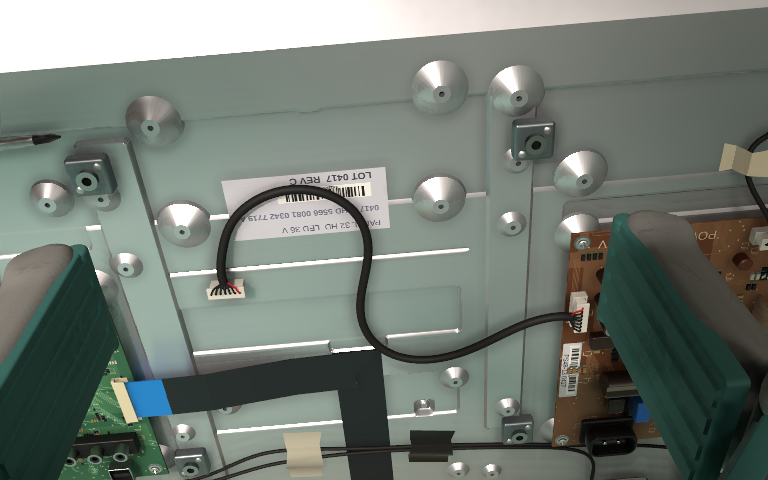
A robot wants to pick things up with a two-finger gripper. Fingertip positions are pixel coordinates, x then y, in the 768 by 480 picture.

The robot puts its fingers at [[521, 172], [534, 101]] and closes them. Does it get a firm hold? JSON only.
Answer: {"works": false, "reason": "slips"}

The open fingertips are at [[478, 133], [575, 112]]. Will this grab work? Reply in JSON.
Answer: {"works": true}

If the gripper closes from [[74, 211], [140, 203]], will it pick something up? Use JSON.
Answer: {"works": false, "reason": "slips"}

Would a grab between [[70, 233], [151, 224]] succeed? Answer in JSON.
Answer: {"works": false, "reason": "misses"}

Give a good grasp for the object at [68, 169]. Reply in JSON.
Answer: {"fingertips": [[53, 185], [139, 179]]}

